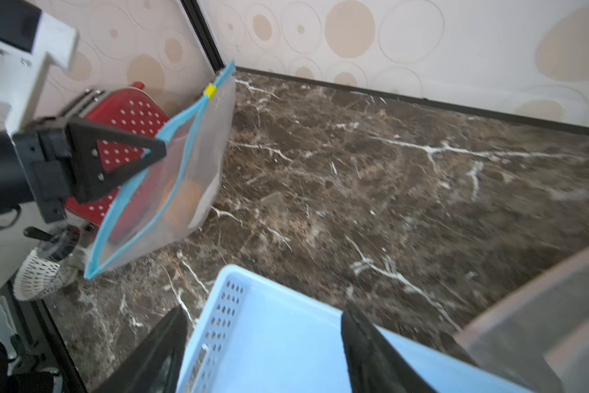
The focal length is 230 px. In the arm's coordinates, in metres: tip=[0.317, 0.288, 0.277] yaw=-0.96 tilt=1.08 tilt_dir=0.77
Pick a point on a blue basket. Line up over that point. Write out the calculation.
Blue basket: at (264, 342)
Where the gripper would land: (318, 343)
Gap right in the picture ≈ -0.075 m
Gap up in the picture ≈ 0.000 m
Picture right, in the arm's axes = (cos(yaw), sin(yaw)) = (cos(-0.96), sin(-0.96)) = (0.574, -0.819)
Picture up, in the arm's axes = (-sin(yaw), cos(yaw)) = (0.819, 0.574)
Move = gap right × picture right + gap up × picture up = -0.075 × (0.574, -0.819) + 0.000 × (0.819, 0.574) = (-0.043, 0.061) m
Goal = tip + move = (0.317, 0.288) + (-0.043, 0.061) = (0.274, 0.349) m
Length of the move = √((-0.043)² + 0.061²) = 0.075 m
Lined up already (within 0.02 m)? 0.075 ≥ 0.02, so no
